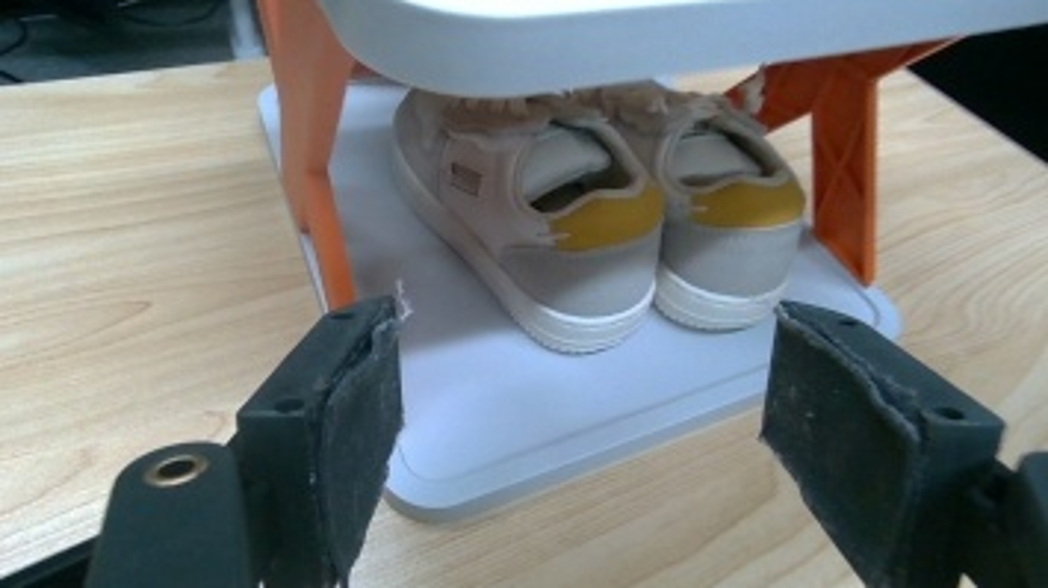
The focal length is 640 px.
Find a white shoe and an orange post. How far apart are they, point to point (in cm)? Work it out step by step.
White shoe: at (524, 181), depth ≈ 23.9 cm
Orange post: at (825, 90), depth ≈ 29.3 cm
Gap across the image ≈ 14.9 cm
Depth gap = 29.3 - 23.9 = 5.4 cm
Total distance = √(gap across the image² + depth gap²) = √(14.9² + 5.4²) = 15.8 cm
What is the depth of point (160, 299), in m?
0.258
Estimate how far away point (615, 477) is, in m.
0.235
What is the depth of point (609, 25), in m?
0.094
